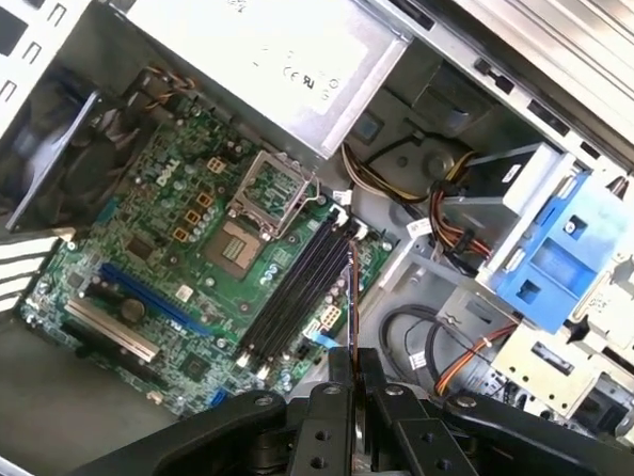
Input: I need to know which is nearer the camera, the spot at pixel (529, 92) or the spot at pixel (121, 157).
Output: The spot at pixel (529, 92)
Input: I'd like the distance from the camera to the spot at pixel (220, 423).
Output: 9.7 centimetres
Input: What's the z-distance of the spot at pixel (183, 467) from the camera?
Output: 8.6 centimetres
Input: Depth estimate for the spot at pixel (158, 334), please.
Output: 37.9 centimetres
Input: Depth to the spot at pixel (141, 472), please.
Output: 7.9 centimetres
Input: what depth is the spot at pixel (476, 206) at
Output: 27.7 centimetres
